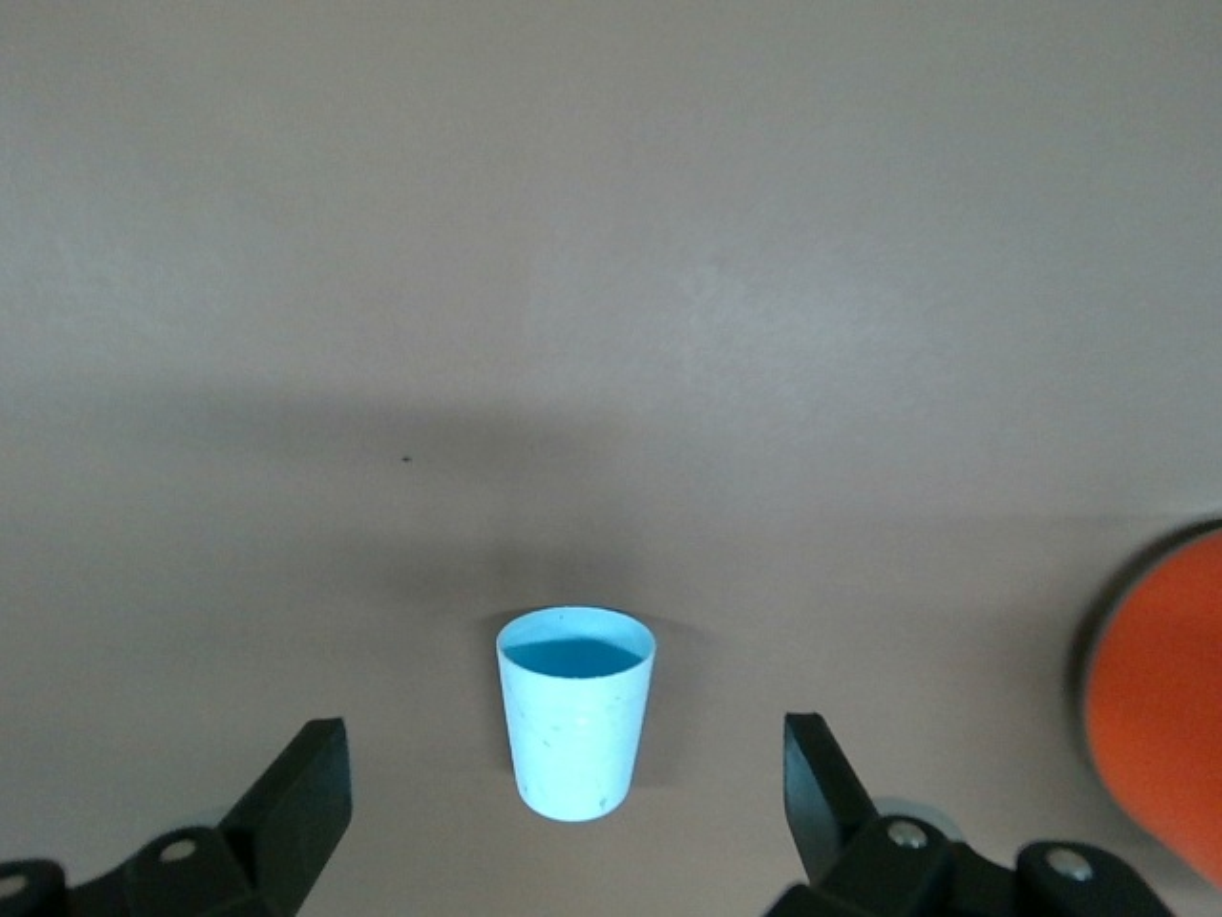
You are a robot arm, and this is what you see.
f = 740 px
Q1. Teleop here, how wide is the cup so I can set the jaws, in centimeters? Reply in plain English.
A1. 6.4 centimeters or so.

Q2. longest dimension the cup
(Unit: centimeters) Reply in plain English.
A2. About 10.0 centimeters, I think.

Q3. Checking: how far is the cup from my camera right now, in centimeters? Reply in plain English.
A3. Depth: 32.1 centimeters.

